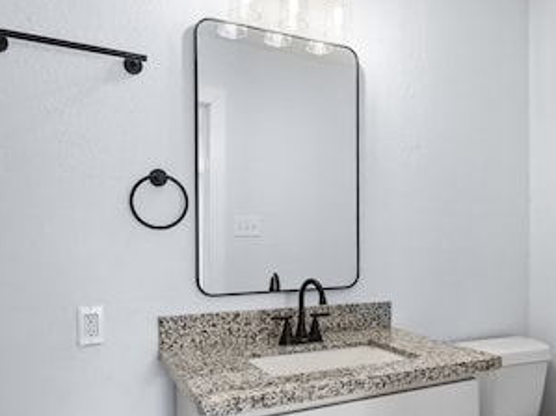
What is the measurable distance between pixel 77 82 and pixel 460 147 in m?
1.44

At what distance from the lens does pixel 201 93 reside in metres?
1.73

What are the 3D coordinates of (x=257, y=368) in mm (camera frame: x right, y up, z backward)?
(-51, -438, -1394)

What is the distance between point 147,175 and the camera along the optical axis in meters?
1.65

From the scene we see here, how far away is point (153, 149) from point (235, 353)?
67cm

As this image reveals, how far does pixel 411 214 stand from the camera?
2.05 metres

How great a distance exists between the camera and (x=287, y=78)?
186cm

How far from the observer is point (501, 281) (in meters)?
2.20

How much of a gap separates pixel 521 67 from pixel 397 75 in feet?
2.35

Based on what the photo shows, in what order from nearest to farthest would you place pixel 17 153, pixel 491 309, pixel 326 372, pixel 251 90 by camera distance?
pixel 326 372, pixel 17 153, pixel 251 90, pixel 491 309

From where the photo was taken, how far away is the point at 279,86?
1847 mm

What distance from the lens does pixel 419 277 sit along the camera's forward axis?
80.1 inches

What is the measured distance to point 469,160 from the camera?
85.6 inches

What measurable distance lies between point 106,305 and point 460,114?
155 centimetres

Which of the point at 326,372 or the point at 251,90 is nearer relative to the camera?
the point at 326,372

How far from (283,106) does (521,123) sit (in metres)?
1.18

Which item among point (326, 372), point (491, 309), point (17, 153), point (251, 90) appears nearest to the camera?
point (326, 372)

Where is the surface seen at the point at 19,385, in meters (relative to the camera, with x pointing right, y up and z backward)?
(-0.70, -0.49, -1.48)

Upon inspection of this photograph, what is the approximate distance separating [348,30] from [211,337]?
120cm

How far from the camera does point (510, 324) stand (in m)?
2.20

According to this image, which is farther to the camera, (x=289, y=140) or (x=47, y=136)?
(x=289, y=140)

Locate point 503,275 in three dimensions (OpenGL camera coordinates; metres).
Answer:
(1.00, -0.30, -2.20)
